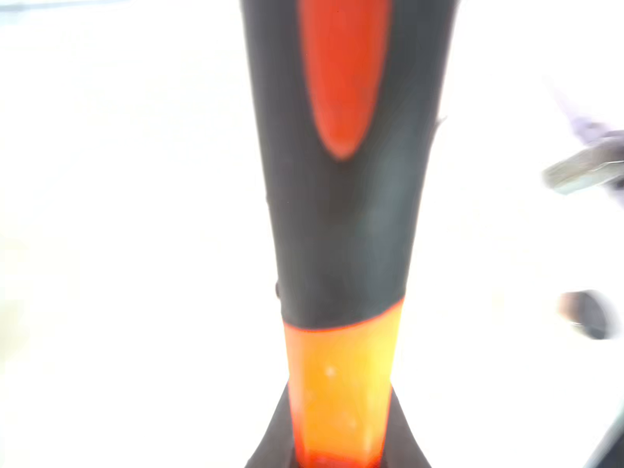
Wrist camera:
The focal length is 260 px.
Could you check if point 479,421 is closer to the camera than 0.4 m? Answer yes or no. yes
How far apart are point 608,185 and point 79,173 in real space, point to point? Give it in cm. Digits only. 74.5
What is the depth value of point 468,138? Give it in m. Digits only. 0.375
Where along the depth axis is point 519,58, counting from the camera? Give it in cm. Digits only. 44.9
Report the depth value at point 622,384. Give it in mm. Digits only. 309
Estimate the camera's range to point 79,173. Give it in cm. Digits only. 27.6
